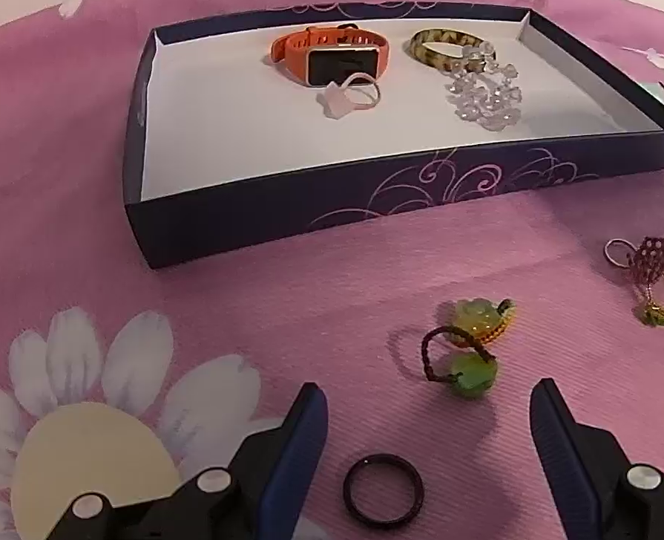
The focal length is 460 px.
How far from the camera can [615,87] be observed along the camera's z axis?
9.96 inches

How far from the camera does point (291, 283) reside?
0.538 ft

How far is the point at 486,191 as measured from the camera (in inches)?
7.57

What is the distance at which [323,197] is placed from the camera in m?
0.168

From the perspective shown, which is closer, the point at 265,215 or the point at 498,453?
the point at 498,453

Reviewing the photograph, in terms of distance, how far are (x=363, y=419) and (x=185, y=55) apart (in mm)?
257

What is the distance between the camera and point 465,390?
0.430 feet

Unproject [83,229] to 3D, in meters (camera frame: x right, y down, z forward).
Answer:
(-0.112, -0.017, 0.182)

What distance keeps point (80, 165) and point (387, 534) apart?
22.1 centimetres

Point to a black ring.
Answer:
[383, 493]

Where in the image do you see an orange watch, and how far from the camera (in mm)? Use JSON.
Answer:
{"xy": [329, 55], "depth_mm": 239}

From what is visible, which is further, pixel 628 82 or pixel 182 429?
pixel 628 82

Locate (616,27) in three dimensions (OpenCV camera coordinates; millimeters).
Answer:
(315, -291, 400)

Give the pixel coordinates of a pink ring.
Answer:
(346, 99)

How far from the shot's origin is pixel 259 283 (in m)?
0.164

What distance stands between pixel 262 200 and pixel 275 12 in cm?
18.9

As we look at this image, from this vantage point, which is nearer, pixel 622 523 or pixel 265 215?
pixel 622 523

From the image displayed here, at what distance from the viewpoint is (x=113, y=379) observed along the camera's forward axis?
0.137m

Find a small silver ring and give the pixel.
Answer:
(617, 250)

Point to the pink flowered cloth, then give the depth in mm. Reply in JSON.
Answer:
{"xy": [53, 315], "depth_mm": 153}

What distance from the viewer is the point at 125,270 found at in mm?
167

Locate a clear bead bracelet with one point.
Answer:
(487, 96)

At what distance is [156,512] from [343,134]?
189mm
